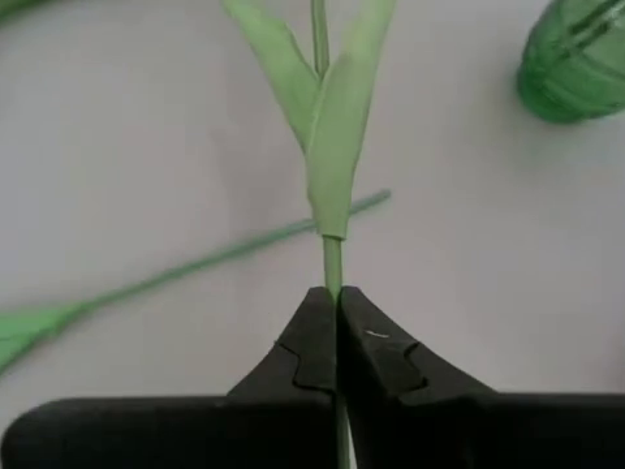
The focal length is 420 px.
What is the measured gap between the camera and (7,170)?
0.761ft

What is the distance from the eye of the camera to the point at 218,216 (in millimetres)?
234

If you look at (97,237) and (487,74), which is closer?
(97,237)

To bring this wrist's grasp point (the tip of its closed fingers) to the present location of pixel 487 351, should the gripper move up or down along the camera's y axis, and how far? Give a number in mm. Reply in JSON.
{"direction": "down", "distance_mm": 43}

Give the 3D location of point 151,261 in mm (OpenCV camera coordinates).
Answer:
(-87, 14, 225)

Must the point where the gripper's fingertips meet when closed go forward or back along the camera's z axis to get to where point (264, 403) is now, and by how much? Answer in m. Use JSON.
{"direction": "back", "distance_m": 0.075}

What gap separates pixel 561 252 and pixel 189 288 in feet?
0.686

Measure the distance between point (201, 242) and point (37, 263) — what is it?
0.089 m

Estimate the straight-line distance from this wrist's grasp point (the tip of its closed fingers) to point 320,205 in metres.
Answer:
0.028

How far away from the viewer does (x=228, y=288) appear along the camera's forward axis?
22.4 centimetres

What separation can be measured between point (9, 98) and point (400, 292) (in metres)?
0.256

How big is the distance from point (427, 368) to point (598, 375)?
0.216 m

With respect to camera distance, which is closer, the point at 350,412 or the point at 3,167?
the point at 350,412

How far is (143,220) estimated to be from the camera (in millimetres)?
230

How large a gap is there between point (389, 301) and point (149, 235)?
0.448ft

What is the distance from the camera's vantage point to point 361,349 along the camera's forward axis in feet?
0.248

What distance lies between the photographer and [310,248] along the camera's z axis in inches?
9.19

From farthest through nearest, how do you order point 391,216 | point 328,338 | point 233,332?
point 391,216, point 233,332, point 328,338

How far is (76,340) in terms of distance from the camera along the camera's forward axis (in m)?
0.212

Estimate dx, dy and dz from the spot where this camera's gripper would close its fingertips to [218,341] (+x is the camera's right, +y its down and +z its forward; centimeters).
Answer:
(-5.5, 3.7, 10.8)

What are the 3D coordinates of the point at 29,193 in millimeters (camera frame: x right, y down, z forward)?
(-160, -23, 229)

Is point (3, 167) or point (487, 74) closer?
point (3, 167)

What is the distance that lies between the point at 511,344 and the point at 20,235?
27.3 centimetres

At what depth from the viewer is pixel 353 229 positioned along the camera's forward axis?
0.238m

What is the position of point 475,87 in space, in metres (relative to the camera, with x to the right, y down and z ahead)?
(0.102, -0.092, 0.267)

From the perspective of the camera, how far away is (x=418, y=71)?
26.8 cm

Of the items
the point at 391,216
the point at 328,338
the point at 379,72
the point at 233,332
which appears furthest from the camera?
the point at 379,72
